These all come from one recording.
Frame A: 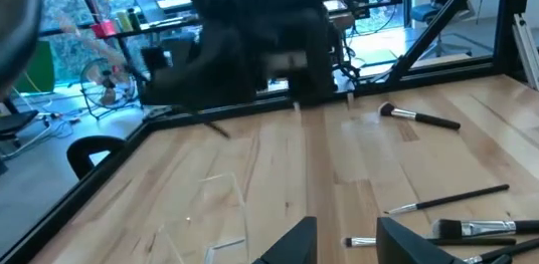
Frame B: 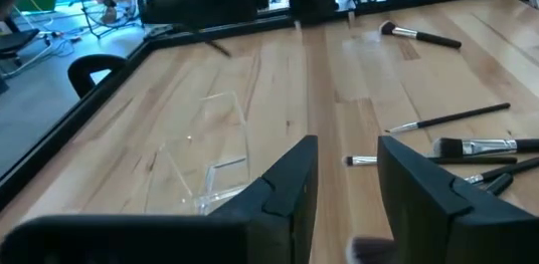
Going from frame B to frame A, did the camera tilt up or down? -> up
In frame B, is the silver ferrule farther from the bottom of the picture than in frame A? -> yes
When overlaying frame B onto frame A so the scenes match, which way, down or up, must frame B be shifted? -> down
